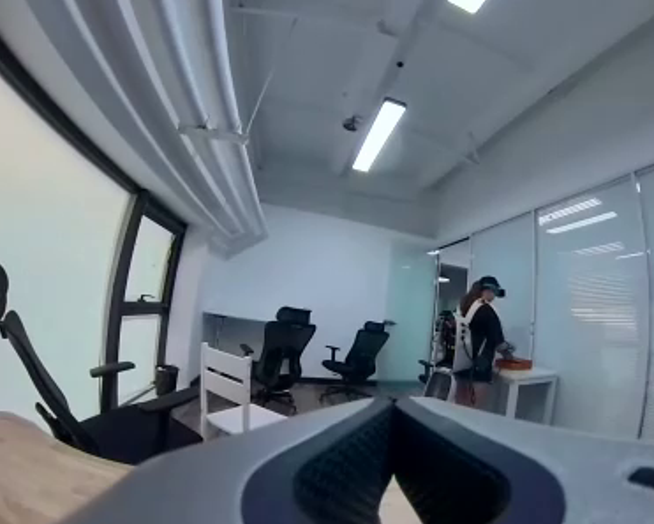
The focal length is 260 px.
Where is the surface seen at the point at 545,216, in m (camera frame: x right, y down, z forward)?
(2.137, -0.493, 2.048)

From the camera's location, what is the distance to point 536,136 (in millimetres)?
2179

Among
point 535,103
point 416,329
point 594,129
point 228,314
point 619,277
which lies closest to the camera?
point 619,277

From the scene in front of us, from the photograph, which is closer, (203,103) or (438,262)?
(203,103)

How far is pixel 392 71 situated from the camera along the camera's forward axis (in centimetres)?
214.4

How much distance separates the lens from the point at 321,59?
6.943ft

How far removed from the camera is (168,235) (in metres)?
2.526

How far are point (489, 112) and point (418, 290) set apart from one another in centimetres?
270.9

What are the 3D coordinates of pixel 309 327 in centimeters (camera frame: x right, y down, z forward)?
(-18.2, 63.0, 256.6)

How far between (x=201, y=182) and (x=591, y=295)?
337.4 cm

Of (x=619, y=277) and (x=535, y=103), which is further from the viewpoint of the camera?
(x=535, y=103)

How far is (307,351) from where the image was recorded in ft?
11.980

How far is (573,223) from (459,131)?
1.739m

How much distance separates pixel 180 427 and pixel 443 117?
3.484m

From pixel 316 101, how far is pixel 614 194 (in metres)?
3.014

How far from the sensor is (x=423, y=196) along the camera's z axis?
4253 millimetres

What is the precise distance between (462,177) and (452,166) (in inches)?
12.71

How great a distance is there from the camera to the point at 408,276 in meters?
3.993

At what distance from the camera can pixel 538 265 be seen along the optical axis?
207.9 centimetres

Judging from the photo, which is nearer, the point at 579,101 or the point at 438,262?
the point at 579,101

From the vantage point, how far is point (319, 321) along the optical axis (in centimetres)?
373.4

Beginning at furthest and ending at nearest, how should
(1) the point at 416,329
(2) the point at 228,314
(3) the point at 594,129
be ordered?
(1) the point at 416,329 → (2) the point at 228,314 → (3) the point at 594,129

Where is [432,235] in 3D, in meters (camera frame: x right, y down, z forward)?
(1.744, -0.460, 4.162)
